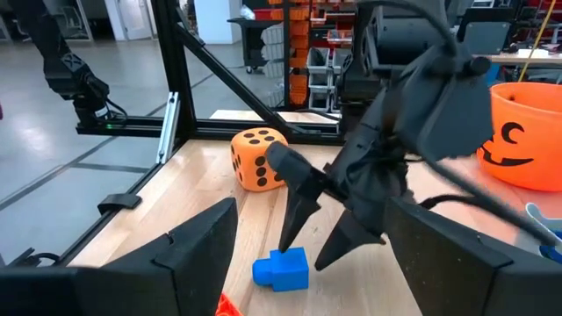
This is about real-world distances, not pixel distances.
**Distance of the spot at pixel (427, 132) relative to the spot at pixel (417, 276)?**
12.4 cm.

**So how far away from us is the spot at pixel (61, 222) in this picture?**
161.7 cm.

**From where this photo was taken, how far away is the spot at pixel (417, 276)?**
8.4 cm.

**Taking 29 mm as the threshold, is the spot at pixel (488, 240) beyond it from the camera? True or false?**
True.

